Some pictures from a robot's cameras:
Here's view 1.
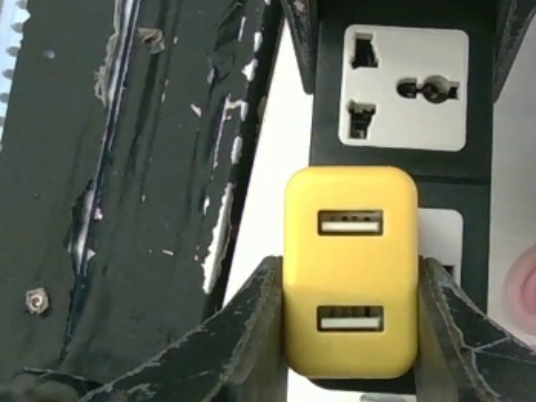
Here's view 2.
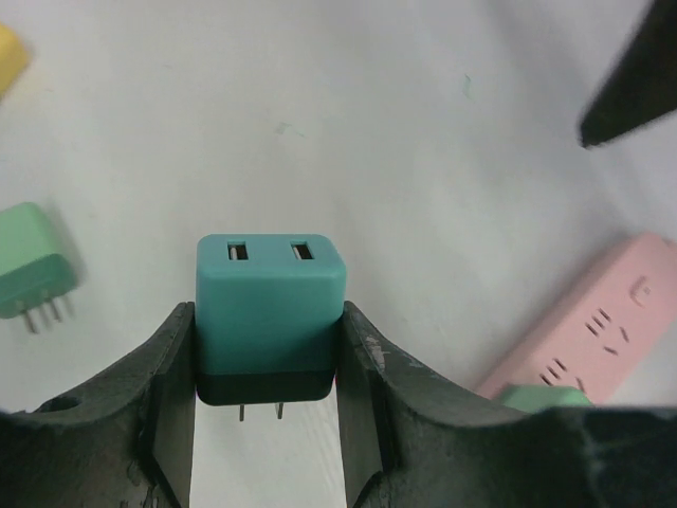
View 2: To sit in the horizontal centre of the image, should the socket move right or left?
Left
